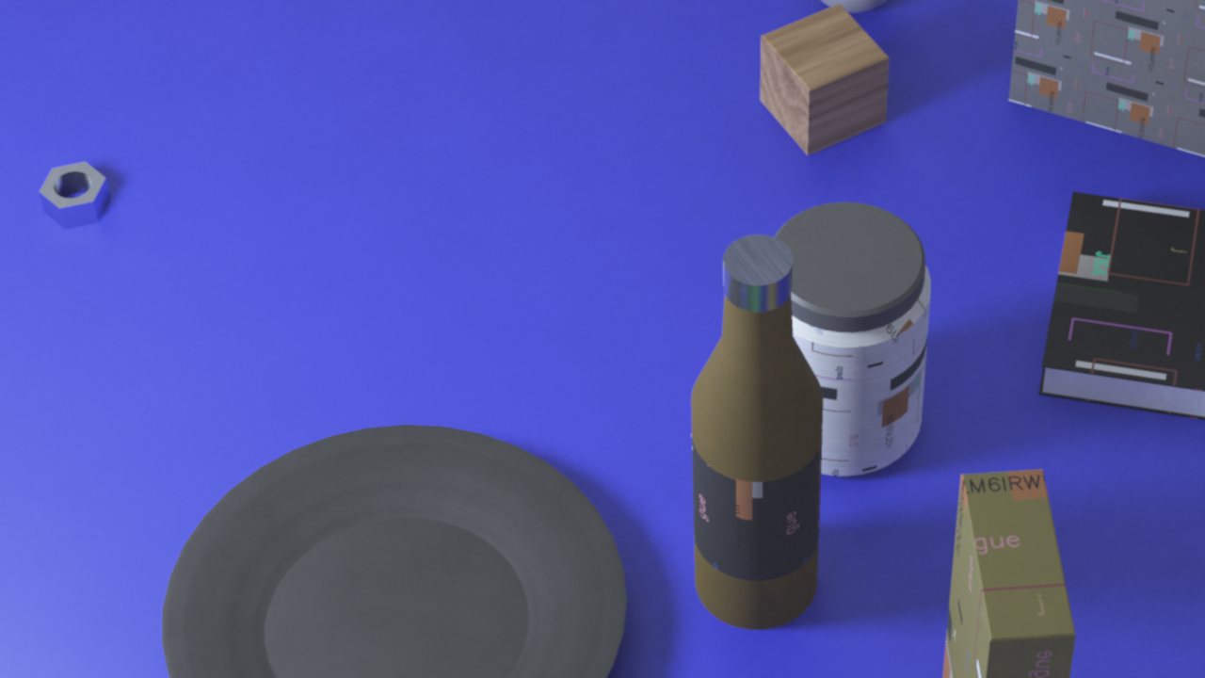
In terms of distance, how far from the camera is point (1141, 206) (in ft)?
5.078

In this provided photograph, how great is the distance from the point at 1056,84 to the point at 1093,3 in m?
0.067

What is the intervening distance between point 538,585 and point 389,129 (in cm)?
33.7

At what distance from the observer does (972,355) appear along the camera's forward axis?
4.966 feet

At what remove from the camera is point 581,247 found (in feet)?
5.166

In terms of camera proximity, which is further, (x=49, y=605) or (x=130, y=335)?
(x=130, y=335)

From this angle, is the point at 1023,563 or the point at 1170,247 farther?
the point at 1170,247

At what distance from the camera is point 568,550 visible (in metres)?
1.423

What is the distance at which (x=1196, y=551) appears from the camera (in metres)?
1.425

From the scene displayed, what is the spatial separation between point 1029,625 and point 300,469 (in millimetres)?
422

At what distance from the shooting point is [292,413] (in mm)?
1504

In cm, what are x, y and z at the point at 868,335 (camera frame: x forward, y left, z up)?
(138.3, -12.7, 0.2)

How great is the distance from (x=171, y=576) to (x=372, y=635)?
10.2 cm

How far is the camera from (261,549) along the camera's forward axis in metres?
1.435

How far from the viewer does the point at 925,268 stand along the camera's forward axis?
1.413m

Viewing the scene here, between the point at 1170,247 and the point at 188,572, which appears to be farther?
the point at 1170,247

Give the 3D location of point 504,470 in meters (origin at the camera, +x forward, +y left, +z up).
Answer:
(1.455, 0.049, -0.066)
